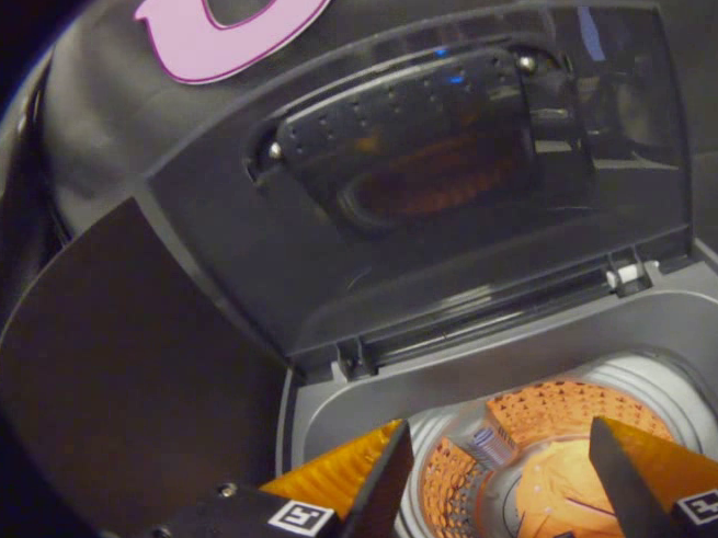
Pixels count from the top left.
Estimate the distance between the camera and pixel (410, 397).
[A] 242 mm
[B] 60 mm
[C] 120 mm
[A]
So how far away from us is pixel (669, 499) in this picture?
[A] 49 mm
[B] 25 mm
[C] 190 mm
[D] 96 mm
[A]
Which of pixel (330, 282) and pixel (537, 243) is at the greater distance from the camera?
[A] pixel (330, 282)
[B] pixel (537, 243)
[A]
What's the distance between pixel (537, 243) and pixel (669, 499)?
[A] 85 mm
[B] 128 mm
[C] 193 mm
[C]
Is pixel (555, 202) nearer the camera than pixel (310, 445), or is it the reverse?
[A] pixel (555, 202)
[B] pixel (310, 445)
[A]
In three-dimensional space, how far apart are pixel (330, 282) and pixel (410, 397)?
[A] 109 mm
[B] 201 mm
[A]
